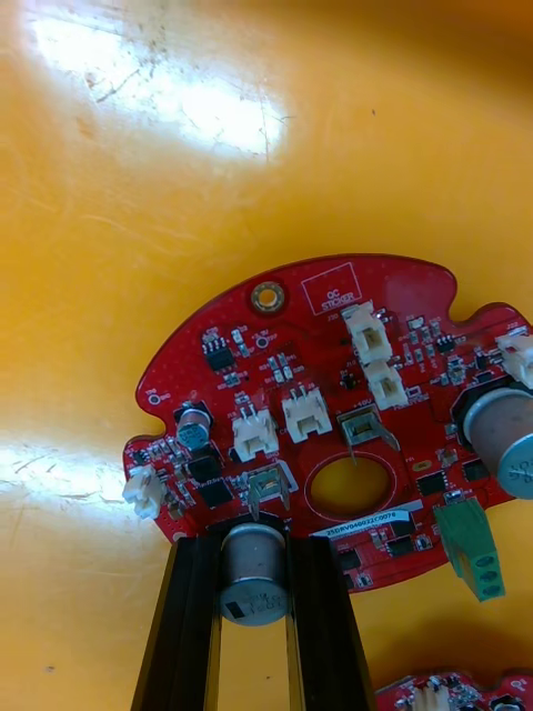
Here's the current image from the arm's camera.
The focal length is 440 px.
How much further from the camera does point (x=382, y=513) appear to be than point (x=39, y=26)? (in cm) 2.2
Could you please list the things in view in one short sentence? There is a red circuit board with white connectors, silver cylinders and a green terminal block, part of a second red board, black gripper fingers and a shiny yellow-orange surface.
What's the 3D distance point (x=406, y=440) to the silver cylinder at (x=252, y=573)? (in cm) 4.3
I'd like the distance from the camera to the silver cylinder at (x=252, y=573). (in cm) 8.9
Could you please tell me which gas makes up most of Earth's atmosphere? Nitrogen
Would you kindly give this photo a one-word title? Electronics
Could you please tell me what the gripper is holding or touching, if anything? A silver cylindrical component
Distance from point (x=239, y=154) to point (x=410, y=202)? (in cm) 3.6
